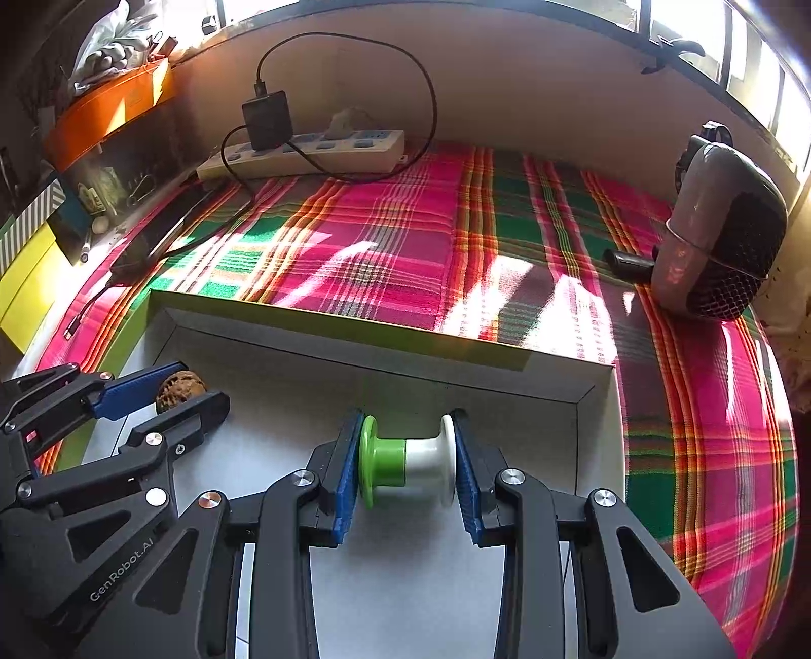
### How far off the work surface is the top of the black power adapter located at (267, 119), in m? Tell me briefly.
Its top is 0.091 m up.

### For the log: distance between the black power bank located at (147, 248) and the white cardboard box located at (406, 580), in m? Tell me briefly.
Roughly 0.312 m in a straight line.

